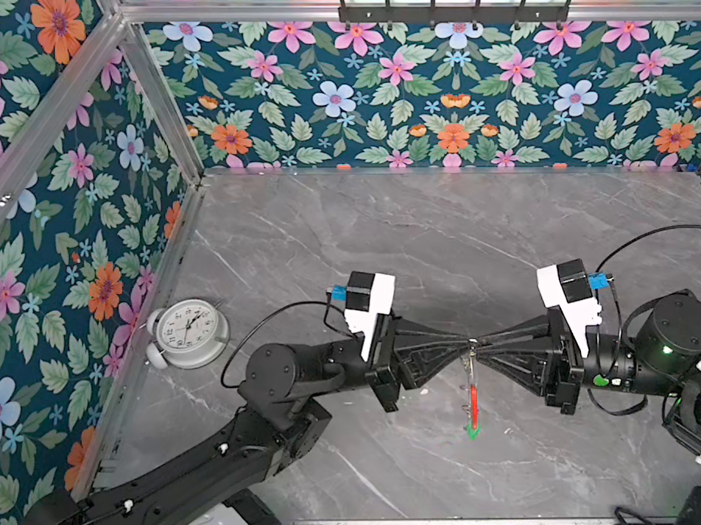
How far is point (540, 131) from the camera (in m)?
1.19
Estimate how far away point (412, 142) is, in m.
1.21
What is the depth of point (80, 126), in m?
0.88
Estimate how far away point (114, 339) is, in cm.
97.8
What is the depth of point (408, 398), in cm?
90.2
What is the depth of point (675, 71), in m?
1.07
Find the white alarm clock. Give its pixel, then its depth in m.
(183, 334), 0.927 m
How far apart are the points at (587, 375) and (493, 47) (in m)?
0.70
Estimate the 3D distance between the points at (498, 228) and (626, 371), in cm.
60.0
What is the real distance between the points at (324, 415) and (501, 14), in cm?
71.6
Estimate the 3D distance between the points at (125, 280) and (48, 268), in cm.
19.9
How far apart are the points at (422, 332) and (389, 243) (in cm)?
53.9
